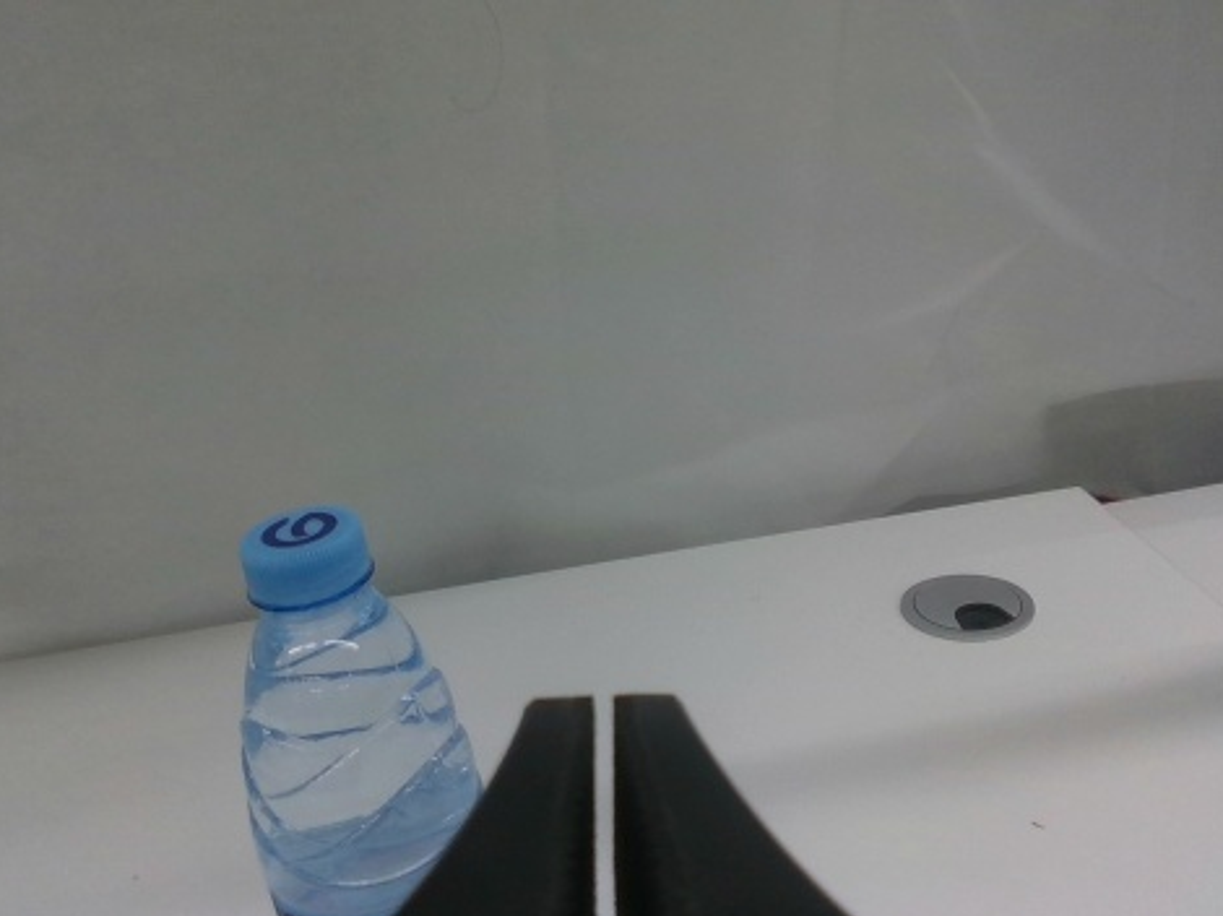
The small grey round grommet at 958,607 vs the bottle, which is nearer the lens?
the bottle
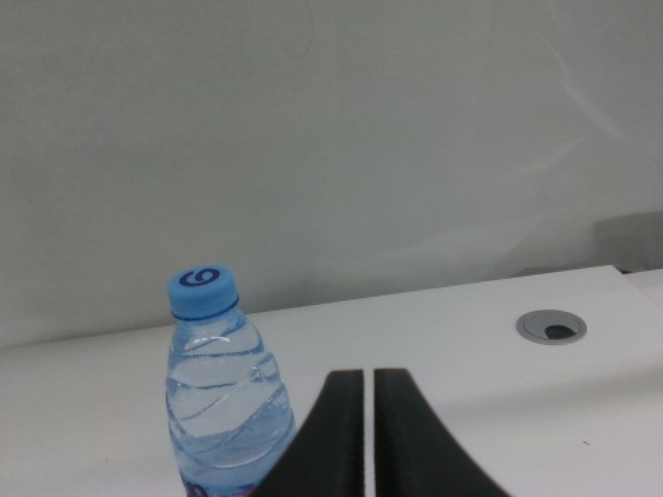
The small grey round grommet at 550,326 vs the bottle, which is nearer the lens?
the bottle
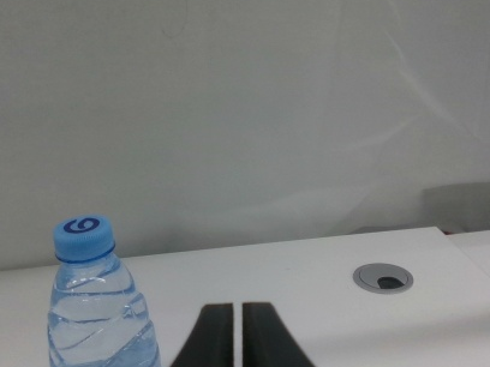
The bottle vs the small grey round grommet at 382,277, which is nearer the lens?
the bottle
